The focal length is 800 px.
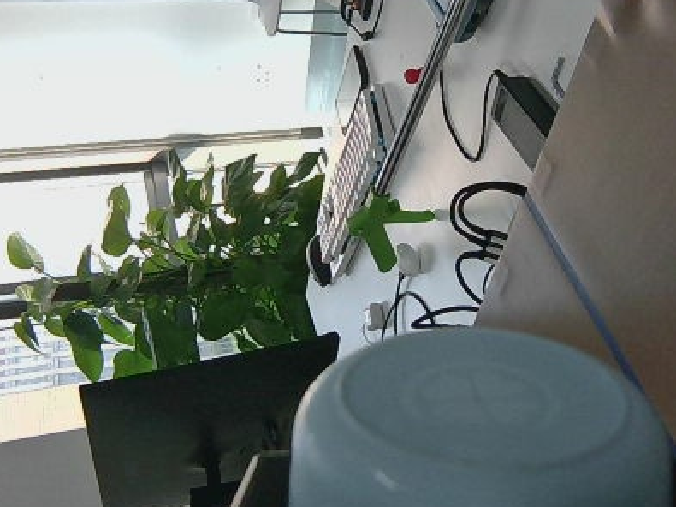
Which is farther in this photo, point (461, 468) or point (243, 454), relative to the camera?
point (243, 454)

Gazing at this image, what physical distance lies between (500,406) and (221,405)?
98.2 cm

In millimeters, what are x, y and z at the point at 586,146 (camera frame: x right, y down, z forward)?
(177, -76, 553)

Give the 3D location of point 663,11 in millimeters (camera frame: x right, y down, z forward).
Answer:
(194, -145, 455)

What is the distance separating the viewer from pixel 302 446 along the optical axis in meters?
0.120

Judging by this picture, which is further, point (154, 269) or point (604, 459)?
point (154, 269)

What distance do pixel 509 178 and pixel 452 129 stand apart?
0.472 feet

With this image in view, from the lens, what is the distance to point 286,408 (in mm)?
1138

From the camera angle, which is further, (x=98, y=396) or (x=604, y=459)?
(x=98, y=396)

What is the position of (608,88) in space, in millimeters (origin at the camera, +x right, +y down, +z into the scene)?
(181, -111, 517)

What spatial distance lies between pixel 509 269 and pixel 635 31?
0.869ft

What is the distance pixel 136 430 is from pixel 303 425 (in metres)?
0.987

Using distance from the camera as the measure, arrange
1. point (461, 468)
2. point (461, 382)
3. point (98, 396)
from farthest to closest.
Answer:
1. point (98, 396)
2. point (461, 382)
3. point (461, 468)

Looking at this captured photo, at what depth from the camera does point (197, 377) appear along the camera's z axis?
995 millimetres

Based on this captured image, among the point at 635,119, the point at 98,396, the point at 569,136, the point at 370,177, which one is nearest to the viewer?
the point at 635,119

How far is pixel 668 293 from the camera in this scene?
19.26 inches

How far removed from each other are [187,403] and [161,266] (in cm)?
217.0

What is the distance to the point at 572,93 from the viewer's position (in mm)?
557

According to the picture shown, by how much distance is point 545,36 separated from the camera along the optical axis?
2.361ft

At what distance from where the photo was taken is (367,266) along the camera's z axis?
134.6cm

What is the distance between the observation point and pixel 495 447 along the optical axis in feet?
0.355

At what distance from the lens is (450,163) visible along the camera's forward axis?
966 mm

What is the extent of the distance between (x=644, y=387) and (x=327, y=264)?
3.383ft
